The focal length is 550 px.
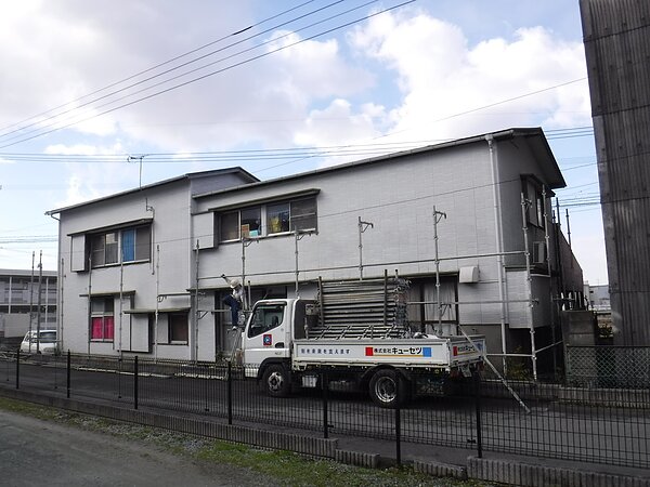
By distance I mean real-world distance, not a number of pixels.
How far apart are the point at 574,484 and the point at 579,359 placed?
6.94m

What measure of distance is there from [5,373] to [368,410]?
12623 mm

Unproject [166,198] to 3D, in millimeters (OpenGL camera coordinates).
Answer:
(-6346, 1798, -21844)

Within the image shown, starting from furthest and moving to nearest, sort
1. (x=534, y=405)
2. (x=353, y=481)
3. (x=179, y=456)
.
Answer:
1. (x=534, y=405)
2. (x=179, y=456)
3. (x=353, y=481)

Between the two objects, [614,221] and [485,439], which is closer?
[485,439]

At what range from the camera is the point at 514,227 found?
15.1 m

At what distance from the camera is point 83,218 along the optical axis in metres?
25.5

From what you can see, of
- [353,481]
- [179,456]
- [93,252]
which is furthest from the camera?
[93,252]

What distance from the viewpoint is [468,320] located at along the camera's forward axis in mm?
14625

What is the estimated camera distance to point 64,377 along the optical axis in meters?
17.7

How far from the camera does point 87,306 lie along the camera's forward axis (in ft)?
80.9

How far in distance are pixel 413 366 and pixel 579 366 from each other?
153 inches

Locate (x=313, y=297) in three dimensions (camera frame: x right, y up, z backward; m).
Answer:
(-0.36, -1.71, -17.38)

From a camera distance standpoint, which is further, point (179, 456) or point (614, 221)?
point (614, 221)

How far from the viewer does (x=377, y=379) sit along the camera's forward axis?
11.5 metres

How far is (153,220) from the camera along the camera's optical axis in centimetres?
2214

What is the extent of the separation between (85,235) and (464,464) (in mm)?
22448

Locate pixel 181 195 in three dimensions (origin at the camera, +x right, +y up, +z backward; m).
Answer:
(-5.59, 1.88, -21.28)

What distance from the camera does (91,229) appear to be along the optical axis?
80.9 feet

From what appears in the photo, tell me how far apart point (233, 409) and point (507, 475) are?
5.10 meters

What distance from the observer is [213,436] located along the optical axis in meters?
8.78

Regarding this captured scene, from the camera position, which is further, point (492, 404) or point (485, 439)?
point (492, 404)

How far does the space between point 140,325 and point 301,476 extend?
1720 centimetres
